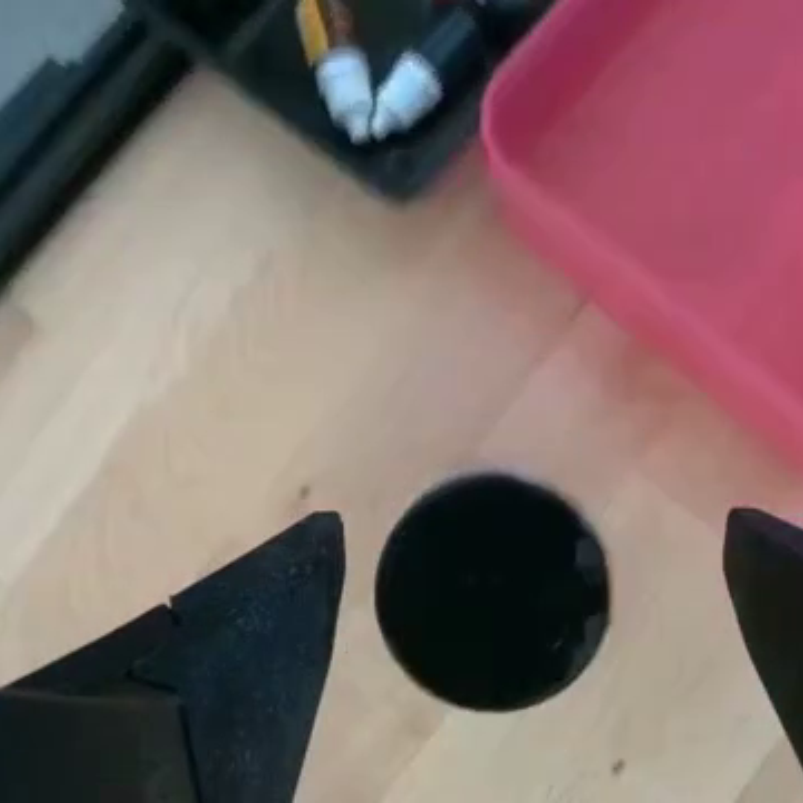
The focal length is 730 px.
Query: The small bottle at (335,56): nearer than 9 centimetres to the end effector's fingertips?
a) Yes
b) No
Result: b) No
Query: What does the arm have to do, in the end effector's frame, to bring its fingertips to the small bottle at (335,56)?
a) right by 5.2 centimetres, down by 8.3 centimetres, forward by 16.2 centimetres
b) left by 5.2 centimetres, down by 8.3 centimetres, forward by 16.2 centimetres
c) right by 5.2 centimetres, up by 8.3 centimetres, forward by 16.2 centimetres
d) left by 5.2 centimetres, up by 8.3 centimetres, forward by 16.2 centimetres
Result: d) left by 5.2 centimetres, up by 8.3 centimetres, forward by 16.2 centimetres
